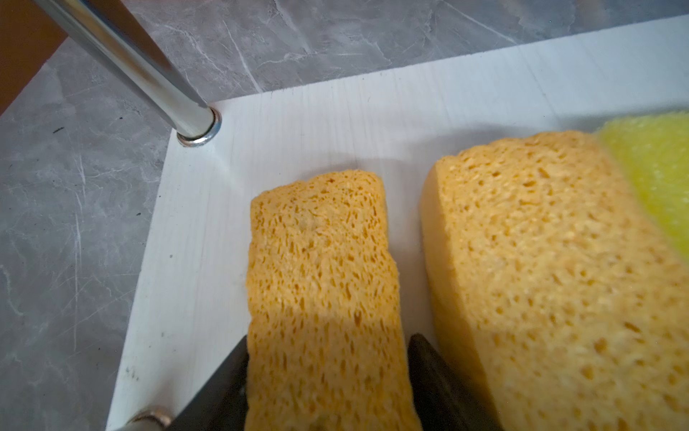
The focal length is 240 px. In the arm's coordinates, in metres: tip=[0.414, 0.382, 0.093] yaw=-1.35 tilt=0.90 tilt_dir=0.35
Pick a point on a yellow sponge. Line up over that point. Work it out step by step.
Yellow sponge: pixel (328, 374)
Where the gripper would land: (333, 346)
Offset right in the picture ≈ 0.002 m
Offset up in the picture ≈ -0.006 m
Picture right, in the arm's axes = (cos(yaw), sin(yaw)) = (cos(-1.35), sin(-1.35)) = (0.219, -0.976)
Picture up, in the arm's axes = (-sin(yaw), cos(yaw)) = (0.976, 0.219)
Move = offset right × picture right + offset up × picture up = 0.002 × (0.219, -0.976) + (-0.006) × (0.976, 0.219) = (-0.005, -0.003) m
Target = tip + move = (0.414, 0.382) + (-0.005, -0.003) = (0.409, 0.379) m
Length of the move = √((-0.005)² + (-0.003)²) = 0.006 m
Lined up to begin with (within 0.02 m)? 0.006 < 0.02, so yes
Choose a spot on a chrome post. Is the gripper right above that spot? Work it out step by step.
Chrome post: pixel (99, 23)
Where the gripper would land: (333, 346)
Offset right in the picture ≈ -0.089 m
Offset up in the picture ≈ 0.113 m
Picture right, in the arm's axes = (cos(yaw), sin(yaw)) = (cos(-1.35), sin(-1.35)) = (0.219, -0.976)
Picture up, in the arm's axes = (-sin(yaw), cos(yaw)) = (0.976, 0.219)
Move = offset right × picture right + offset up × picture up = -0.089 × (0.219, -0.976) + 0.113 × (0.976, 0.219) = (0.091, 0.112) m
Target = tip + move = (0.414, 0.382) + (0.091, 0.112) = (0.505, 0.494) m
Length of the move = √(0.091² + 0.112²) = 0.144 m
Lined up (within 0.02 m)? 0.144 ≥ 0.02, so no
